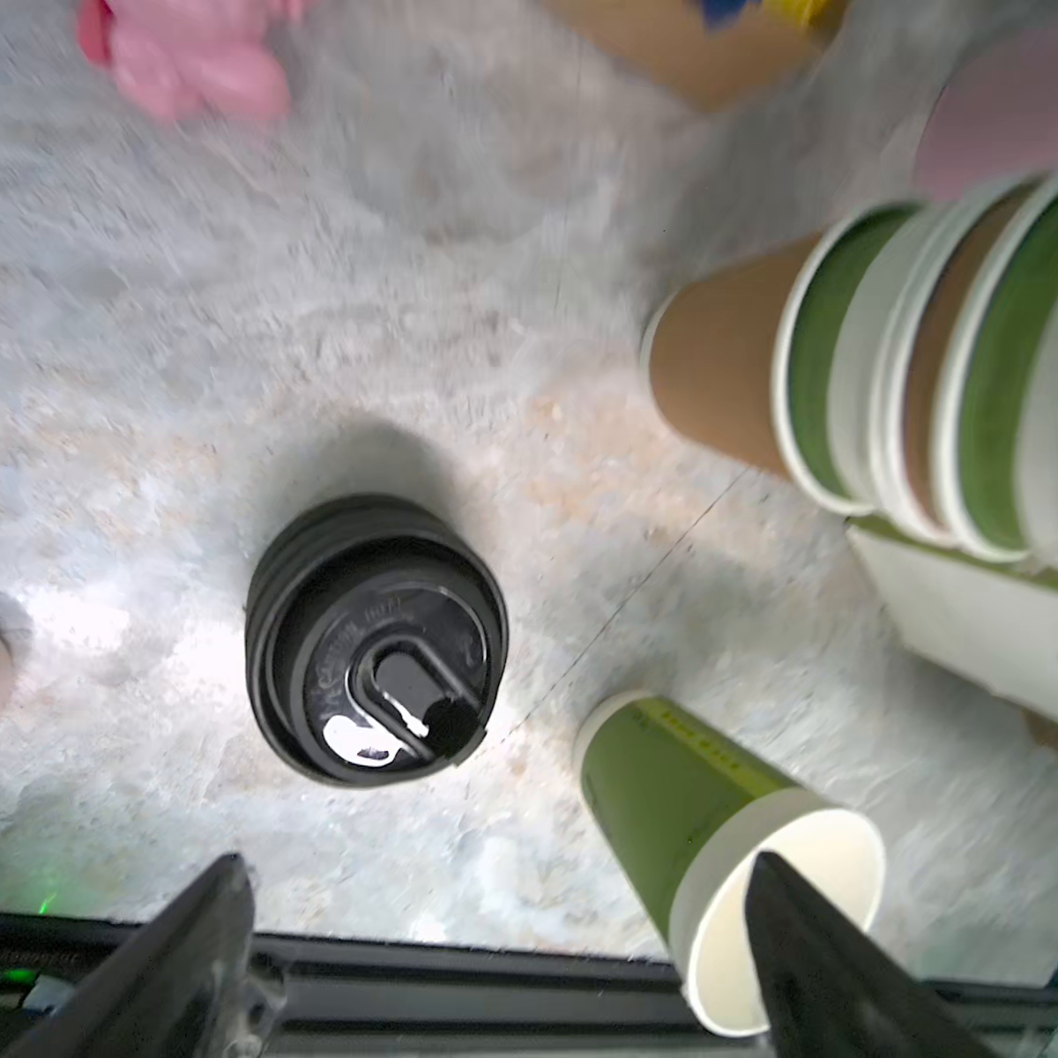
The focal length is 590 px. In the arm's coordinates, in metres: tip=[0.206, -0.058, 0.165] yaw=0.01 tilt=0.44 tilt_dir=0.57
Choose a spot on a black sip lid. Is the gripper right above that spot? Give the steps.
Black sip lid: pixel (374, 597)
Going straight down, the gripper lands at: (375, 647)
Error right in the image ≈ 0.000 m
Error up in the image ≈ 0.015 m
Image right, in the arm's axes = (cos(yaw), sin(yaw)) = (cos(0.01), sin(0.01)) = (1.000, 0.010)
Image up, in the arm's axes = (-sin(yaw), cos(yaw)) = (-0.010, 1.000)
Move = error right · image right + error up · image up = 0.000 · (1.000, 0.010) + 0.015 · (-0.010, 1.000) = (0.000, 0.015) m
New position = tip + move = (0.206, -0.058) + (0.000, 0.015) = (0.206, -0.043) m
Length of the move = √(0.000² + 0.015²) = 0.015 m
Lined up (within 0.02 m)? 0.015 < 0.02, so yes
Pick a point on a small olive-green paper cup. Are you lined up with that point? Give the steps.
Small olive-green paper cup: pixel (685, 799)
Going straight down, the gripper lands at: (375, 647)
Error right in the image ≈ 0.107 m
Error up in the image ≈ -0.065 m
Image right, in the arm's axes = (cos(yaw), sin(yaw)) = (cos(0.01), sin(0.01)) = (1.000, 0.010)
Image up, in the arm's axes = (-sin(yaw), cos(yaw)) = (-0.010, 1.000)
Move = error right · image right + error up · image up = 0.107 · (1.000, 0.010) + (-0.065) · (-0.010, 1.000) = (0.108, -0.064) m
New position = tip + move = (0.206, -0.058) + (0.108, -0.064) = (0.314, -0.122) m
Length of the move = √(0.108² + (-0.064)²) = 0.126 m
Lined up (within 0.02 m)? 0.126 ≥ 0.02, so no
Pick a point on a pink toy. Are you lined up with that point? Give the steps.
Pink toy: pixel (186, 53)
Going straight down, the gripper lands at: (375, 647)
Error right in the image ≈ -0.037 m
Error up in the image ≈ 0.152 m
Image right, in the arm's axes = (cos(yaw), sin(yaw)) = (cos(0.01), sin(0.01)) = (1.000, 0.010)
Image up, in the arm's axes = (-sin(yaw), cos(yaw)) = (-0.010, 1.000)
Move = error right · image right + error up · image up = -0.037 · (1.000, 0.010) + 0.152 · (-0.010, 1.000) = (-0.039, 0.152) m
New position = tip + move = (0.206, -0.058) + (-0.039, 0.152) = (0.167, 0.094) m
Length of the move = √((-0.039)² + 0.152²) = 0.157 m
Lined up (within 0.02 m)? 0.157 ≥ 0.02, so no
